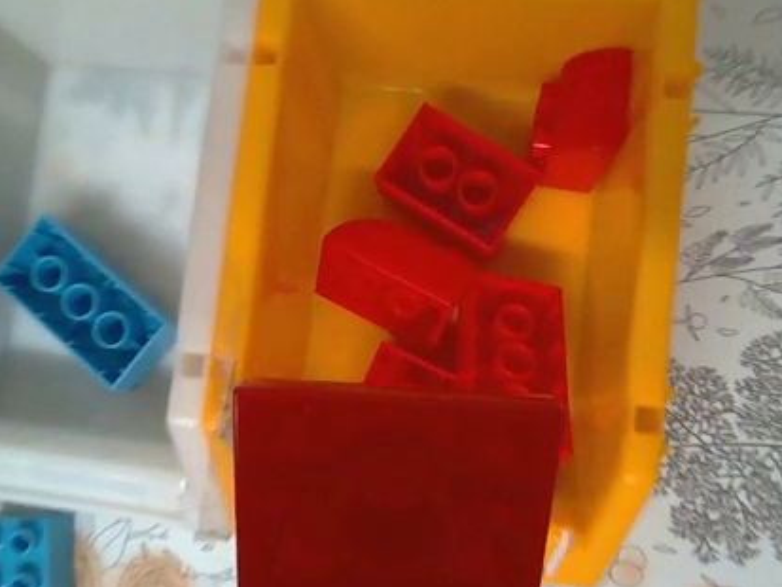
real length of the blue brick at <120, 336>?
7 cm
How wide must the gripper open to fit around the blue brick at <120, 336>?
3 cm
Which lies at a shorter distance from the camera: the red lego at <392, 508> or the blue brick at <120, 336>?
the red lego
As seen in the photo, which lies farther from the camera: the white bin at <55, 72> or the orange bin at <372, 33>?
the white bin
